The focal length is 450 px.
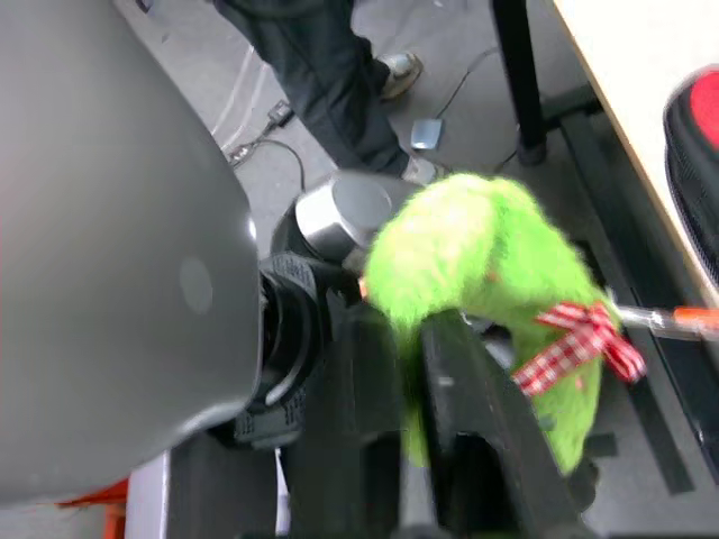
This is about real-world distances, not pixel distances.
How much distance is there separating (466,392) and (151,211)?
0.068 m

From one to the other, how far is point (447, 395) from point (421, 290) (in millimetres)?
21

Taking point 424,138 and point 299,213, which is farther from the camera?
point 424,138

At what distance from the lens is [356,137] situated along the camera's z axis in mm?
896

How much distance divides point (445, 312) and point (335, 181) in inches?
10.43

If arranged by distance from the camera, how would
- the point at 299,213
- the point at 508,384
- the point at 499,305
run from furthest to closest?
the point at 299,213 → the point at 499,305 → the point at 508,384

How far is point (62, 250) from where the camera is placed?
7.3 centimetres

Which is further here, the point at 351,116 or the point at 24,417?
the point at 351,116

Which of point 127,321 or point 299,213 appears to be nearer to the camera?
point 127,321

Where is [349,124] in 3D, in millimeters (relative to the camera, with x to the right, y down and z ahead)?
(-7, -283, 866)

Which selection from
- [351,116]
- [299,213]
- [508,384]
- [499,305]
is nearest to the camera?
[508,384]

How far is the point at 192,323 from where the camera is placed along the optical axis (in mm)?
100

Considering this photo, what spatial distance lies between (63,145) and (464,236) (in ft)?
0.242

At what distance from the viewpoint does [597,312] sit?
0.363ft

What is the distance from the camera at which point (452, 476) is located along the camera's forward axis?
64 mm

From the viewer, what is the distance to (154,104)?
9.7 centimetres

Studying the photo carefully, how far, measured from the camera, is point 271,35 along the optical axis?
2.364ft

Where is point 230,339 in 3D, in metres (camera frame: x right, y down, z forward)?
(-0.031, 0.018, 0.113)

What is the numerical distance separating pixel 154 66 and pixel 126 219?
4.5cm

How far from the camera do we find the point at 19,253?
0.068 m

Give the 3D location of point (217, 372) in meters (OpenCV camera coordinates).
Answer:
(-0.034, 0.026, 0.110)

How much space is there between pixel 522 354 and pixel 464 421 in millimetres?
61

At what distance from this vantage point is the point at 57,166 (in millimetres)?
74
